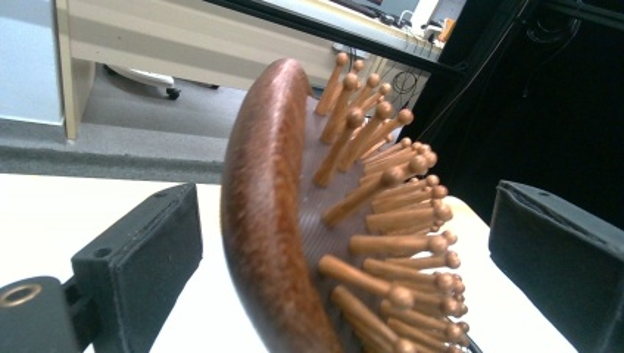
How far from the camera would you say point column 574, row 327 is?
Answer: 0.07 metres
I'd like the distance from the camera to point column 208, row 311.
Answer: 0.24 metres
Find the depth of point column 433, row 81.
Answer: 1.26 metres
